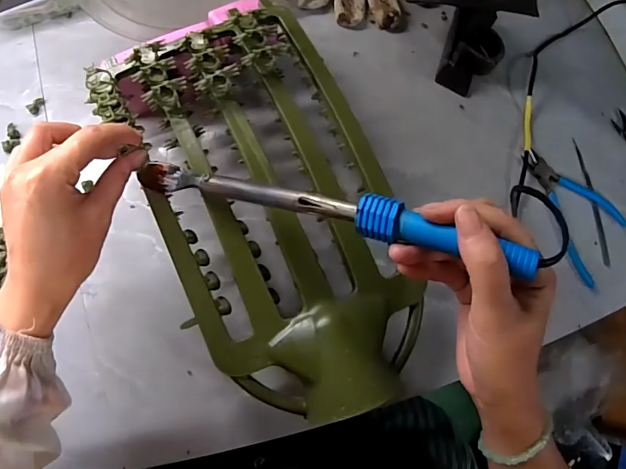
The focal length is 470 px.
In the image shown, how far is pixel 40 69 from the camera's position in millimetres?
440

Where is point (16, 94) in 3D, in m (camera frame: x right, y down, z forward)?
(-0.314, -0.172, 0.425)

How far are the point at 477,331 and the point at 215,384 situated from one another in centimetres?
23.3

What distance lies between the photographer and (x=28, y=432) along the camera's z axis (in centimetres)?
23.8

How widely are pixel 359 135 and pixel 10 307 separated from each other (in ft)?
0.954

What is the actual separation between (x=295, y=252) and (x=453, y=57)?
0.893ft

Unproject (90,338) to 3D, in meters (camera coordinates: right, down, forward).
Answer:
(-0.196, 0.091, 0.369)

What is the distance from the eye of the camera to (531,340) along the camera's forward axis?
24.3 cm

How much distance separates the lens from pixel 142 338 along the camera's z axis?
0.374 m

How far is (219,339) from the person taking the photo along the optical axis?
0.328 metres

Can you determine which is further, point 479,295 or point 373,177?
point 373,177

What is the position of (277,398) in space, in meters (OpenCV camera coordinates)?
(-0.024, 0.123, 0.336)

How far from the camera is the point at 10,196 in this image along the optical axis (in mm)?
238

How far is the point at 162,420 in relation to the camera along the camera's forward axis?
36.3 cm

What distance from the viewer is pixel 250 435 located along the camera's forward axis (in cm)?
36.5

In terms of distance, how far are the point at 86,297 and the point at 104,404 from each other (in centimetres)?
10.1

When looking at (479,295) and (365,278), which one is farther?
(365,278)

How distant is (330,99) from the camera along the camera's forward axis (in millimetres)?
375

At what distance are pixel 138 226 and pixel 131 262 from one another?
0.035m

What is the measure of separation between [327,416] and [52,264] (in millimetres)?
215

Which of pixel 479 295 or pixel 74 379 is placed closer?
pixel 479 295
